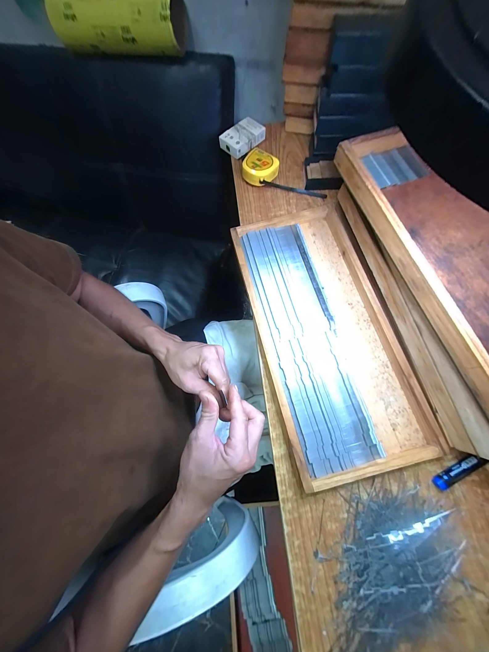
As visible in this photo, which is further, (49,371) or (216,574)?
(216,574)

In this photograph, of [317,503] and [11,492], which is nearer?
[11,492]

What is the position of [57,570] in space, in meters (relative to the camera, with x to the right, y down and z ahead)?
(-0.147, 0.193, 0.174)

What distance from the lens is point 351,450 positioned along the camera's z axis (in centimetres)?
31.0

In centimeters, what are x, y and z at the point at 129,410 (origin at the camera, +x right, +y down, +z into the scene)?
(-14.6, 10.7, 28.2)

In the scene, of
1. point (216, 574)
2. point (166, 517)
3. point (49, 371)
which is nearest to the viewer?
point (49, 371)

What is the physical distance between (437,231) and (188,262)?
71.5cm

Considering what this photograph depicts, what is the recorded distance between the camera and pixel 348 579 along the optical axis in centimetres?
27.4

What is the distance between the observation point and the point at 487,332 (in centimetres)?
25.3

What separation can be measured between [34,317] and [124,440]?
15.9 cm

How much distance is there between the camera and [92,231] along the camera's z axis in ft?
3.31

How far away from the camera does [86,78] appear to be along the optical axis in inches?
25.20

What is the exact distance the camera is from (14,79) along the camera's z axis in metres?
0.66

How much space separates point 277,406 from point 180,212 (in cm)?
91.2

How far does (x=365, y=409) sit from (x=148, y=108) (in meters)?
0.96

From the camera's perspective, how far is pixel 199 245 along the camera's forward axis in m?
0.85

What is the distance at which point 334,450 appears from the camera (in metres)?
0.31

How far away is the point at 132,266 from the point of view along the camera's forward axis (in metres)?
0.82

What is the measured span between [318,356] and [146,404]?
0.27 meters

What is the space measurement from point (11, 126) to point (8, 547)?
121.2 cm

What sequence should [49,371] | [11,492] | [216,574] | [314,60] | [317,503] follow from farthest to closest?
[314,60], [216,574], [317,503], [49,371], [11,492]

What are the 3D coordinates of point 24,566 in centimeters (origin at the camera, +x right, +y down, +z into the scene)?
(-15.3, 16.8, 15.4)

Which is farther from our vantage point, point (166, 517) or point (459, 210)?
point (459, 210)
